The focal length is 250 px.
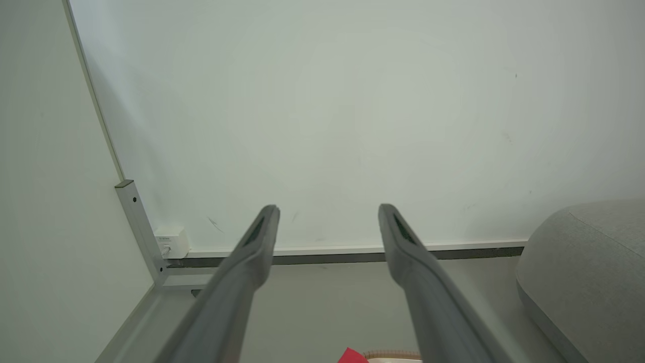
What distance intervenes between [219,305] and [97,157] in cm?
65.9

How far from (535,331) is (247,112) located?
0.946 metres

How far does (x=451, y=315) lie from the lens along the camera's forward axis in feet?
0.200

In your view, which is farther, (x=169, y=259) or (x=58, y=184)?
(x=169, y=259)

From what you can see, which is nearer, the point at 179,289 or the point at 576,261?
the point at 576,261

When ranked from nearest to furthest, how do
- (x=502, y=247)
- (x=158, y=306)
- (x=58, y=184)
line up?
1. (x=58, y=184)
2. (x=158, y=306)
3. (x=502, y=247)

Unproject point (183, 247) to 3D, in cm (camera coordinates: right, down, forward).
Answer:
(-45.9, 18.1, 79.5)

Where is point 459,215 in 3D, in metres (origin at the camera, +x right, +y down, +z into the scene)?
(0.446, 0.075, 0.797)

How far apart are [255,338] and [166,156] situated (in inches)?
22.09

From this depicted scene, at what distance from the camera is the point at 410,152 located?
70.6cm

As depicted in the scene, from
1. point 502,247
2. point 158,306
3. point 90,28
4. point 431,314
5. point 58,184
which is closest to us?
point 431,314

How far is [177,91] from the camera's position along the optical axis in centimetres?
62.8

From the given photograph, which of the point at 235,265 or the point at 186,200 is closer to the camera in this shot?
the point at 235,265

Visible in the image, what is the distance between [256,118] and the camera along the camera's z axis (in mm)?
660

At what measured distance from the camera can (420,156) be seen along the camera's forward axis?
71.1 cm

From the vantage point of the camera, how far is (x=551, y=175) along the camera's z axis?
0.740 meters

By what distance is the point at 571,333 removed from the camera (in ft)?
1.543

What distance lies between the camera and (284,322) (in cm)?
66.1

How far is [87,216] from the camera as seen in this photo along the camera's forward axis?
487 mm

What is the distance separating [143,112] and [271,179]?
1.275 ft

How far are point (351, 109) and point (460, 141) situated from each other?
32.6 cm

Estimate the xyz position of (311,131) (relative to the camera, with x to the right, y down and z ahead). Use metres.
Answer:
(-0.033, -0.169, 0.677)

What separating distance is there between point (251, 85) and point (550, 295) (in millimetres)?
860
